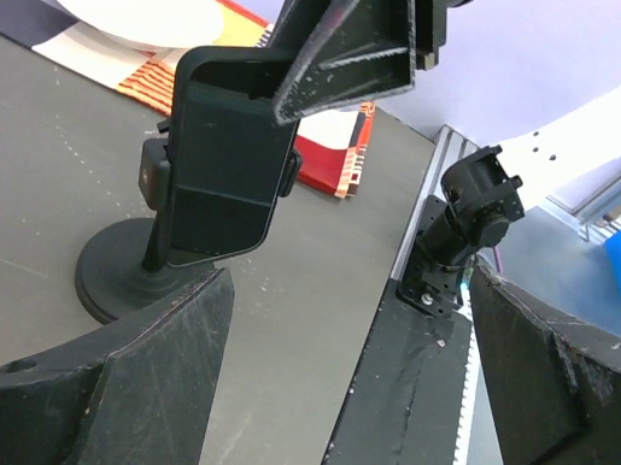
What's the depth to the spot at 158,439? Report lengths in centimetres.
10 centimeters from the camera.
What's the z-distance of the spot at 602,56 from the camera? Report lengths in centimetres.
66 centimeters.
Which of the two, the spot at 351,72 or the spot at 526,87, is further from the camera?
The spot at 526,87 is deeper.
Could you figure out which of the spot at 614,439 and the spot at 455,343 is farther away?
The spot at 455,343 is deeper.
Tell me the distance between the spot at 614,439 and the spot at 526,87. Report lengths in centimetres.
Around 78 centimeters, point to point.
